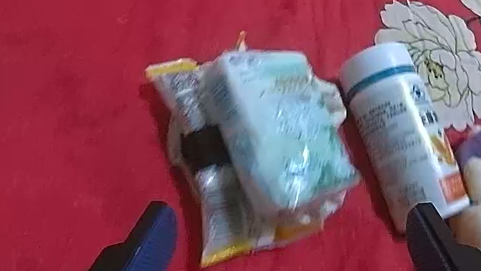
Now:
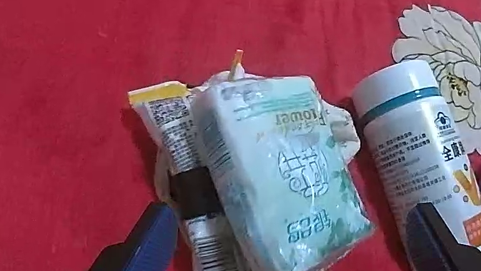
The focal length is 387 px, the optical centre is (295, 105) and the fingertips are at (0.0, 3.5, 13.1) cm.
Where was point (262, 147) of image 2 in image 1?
[264, 102]
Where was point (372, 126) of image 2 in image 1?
[357, 99]
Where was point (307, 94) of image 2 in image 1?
[300, 64]
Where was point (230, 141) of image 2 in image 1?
[237, 99]
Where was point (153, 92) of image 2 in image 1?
[168, 67]
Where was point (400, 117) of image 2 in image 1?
[381, 90]
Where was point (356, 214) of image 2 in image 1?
[342, 163]
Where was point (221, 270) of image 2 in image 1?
[226, 216]
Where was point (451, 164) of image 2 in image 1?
[427, 129]
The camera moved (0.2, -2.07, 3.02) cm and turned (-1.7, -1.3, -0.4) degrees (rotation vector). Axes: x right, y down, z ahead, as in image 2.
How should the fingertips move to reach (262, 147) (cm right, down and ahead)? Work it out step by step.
In image 1: (264, 102)
Lens distortion: small
With the camera's turn undone = (264, 102) rotated by (1.7, 1.3, 0.4) degrees = (273, 90)
Disparity in y = 90 - 147 = -57 px
Pixels from centre = 90 - 105 = -15 px
Depth = (focal length × move down - pixels from centre × move ahead) / disparity = (387 × (-2.07) - (-15) × 3.02) / (-57) = (-801.09 - (-45.3)) / (-57) = -755.79 / (-57) = 13.3 cm
Right of the camera = (x - centre x) × depth / focal length = (262 - 295) × 13.3 / 387 = -1.1 cm
Down from the camera = (y - centre y) × depth / focal length = (147 - 105) × 13.3 / 387 = 1.4 cm
Offset = (right, down, depth) - fingertips = (-1.1, 1.4, 13.3) - (0.0, 3.5, 13.1) = (-1.1, -2.1, 0.2) cm
Between the fingers? no
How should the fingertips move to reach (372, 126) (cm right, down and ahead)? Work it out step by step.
In image 1: (357, 99)
Lens distortion: small
With the camera's turn undone = (357, 99) rotated by (1.7, 1.3, 0.4) degrees = (366, 88)
Disparity in y = 88 - 126 = -38 px
Pixels from centre = 88 - 105 = -17 px
Depth = (focal length × move down - pixels from centre × move ahead) / disparity = (387 × (-2.07) - (-17) × 3.02) / (-38) = (-801.09 - (-51.34)) / (-38) = -749.75 / (-38) = 19.7 cm
Right of the camera = (x - centre x) × depth / focal length = (372 - 295) × 19.7 / 387 = 3.9 cm
Down from the camera = (y - centre y) × depth / focal length = (126 - 105) × 19.7 / 387 = 1.1 cm
Offset = (right, down, depth) - fingertips = (3.9, 1.1, 19.7) - (0.0, 3.5, 13.1) = (3.9, -2.4, 6.6) cm
Between the fingers? no
